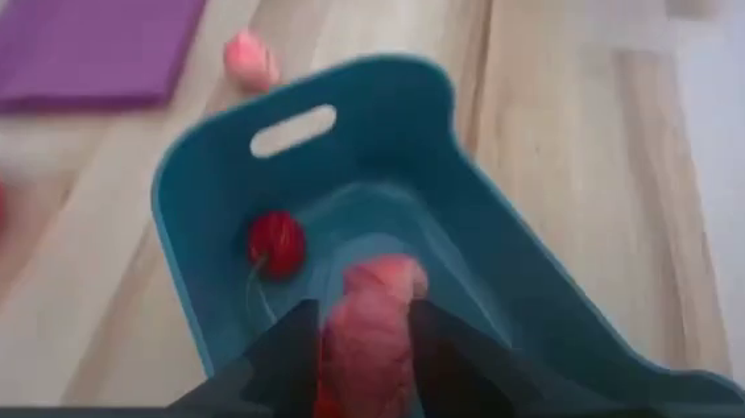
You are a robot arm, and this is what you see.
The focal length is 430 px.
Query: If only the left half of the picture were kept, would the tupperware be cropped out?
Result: no
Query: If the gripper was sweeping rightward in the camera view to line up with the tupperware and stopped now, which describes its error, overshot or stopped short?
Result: overshot
